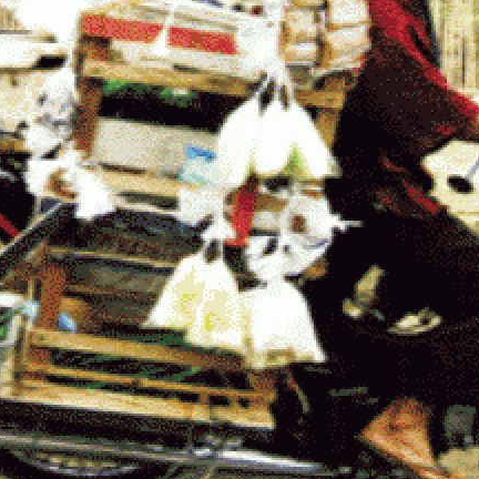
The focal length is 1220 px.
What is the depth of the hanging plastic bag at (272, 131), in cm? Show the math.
Opposite edges: (281, 86), (264, 177)
Actual size ≈ 20.5 cm
Size in pixels = √((281 − 264)² + (177 − 86)²) = 93 px
Distance = focal length × actual size ÷ size in pixels = 1220 × 20.5 ÷ 93 = 268.9 cm
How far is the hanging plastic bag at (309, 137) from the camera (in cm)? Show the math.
Opposite edges: (296, 102), (304, 178)
Actual size ≈ 17.2 cm
Size in pixels = √((304 − 296)² + (178 − 102)²) = 76 px
Distance = focal length × actual size ÷ size in pixels = 1220 × 17.2 ÷ 76 = 276.1 cm
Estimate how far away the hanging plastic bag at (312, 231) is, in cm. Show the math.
Opposite edges: (339, 217), (286, 274)
Actual size ≈ 18.5 cm
Size in pixels = √((339 − 286)² + (274 − 217)²) = 78 px
Distance = focal length × actual size ÷ size in pixels = 1220 × 18.5 ÷ 78 = 289.4 cm
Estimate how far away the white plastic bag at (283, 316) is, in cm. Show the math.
Opposite edges: (274, 251), (286, 364)
Actual size ≈ 26.4 cm
Size in pixels = √((286 − 274)² + (364 − 251)²) = 114 px
Distance = focal length × actual size ÷ size in pixels = 1220 × 26.4 ÷ 114 = 282.5 cm
